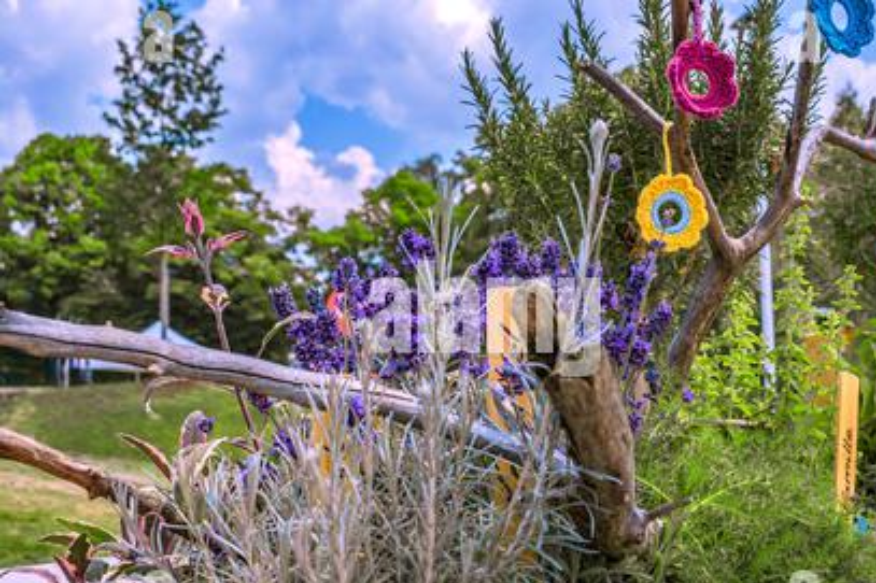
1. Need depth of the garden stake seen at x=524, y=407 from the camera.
1.129 meters
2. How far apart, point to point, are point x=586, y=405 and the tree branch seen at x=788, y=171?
0.620 meters
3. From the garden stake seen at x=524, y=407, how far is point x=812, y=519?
0.265 meters
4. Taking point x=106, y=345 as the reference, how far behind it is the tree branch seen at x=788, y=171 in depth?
0.406 meters
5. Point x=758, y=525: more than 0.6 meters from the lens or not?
yes
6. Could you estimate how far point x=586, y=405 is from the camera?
0.972 meters
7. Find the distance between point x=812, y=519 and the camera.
1.174 meters
